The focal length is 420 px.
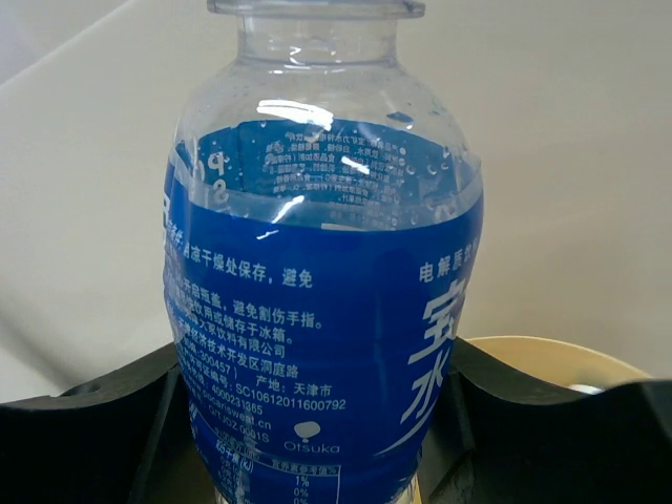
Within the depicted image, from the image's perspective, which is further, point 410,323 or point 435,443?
point 435,443

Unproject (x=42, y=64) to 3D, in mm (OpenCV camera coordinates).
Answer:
(-260, -168, 361)

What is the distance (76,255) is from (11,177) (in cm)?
11.7

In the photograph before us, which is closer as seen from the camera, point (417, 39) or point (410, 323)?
point (410, 323)

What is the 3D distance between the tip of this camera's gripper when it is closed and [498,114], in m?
0.19

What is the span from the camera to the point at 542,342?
274mm

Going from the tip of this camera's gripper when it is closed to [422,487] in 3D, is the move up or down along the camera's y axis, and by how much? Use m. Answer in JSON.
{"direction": "down", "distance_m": 0.043}

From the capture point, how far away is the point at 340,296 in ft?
0.22

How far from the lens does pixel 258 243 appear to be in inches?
2.51

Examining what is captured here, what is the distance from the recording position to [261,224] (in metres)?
0.06

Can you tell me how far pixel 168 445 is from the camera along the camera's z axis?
78mm

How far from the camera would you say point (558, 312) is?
347 millimetres

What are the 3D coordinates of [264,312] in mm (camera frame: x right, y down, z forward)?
(-12, 9, 67)

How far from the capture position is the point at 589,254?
11.98 inches

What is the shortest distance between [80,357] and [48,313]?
0.13m

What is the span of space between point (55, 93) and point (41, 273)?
35.5cm

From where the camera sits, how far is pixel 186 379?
0.08 metres

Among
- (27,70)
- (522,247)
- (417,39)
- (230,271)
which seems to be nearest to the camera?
(230,271)

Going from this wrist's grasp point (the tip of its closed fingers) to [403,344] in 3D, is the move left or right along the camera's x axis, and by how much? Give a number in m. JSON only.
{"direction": "right", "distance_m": 0.017}

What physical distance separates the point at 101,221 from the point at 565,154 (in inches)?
18.58

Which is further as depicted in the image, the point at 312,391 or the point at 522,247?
the point at 522,247

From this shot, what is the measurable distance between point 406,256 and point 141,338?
0.67 m

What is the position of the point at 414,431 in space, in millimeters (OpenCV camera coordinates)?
(16, 36, 85)

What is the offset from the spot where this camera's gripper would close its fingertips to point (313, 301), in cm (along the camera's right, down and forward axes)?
(0.1, -1.2, -8.3)

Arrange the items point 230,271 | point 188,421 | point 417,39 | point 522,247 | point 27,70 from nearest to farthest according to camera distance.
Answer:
point 230,271
point 188,421
point 417,39
point 522,247
point 27,70

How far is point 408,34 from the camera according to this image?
252 mm

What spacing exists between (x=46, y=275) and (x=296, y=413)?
696 millimetres
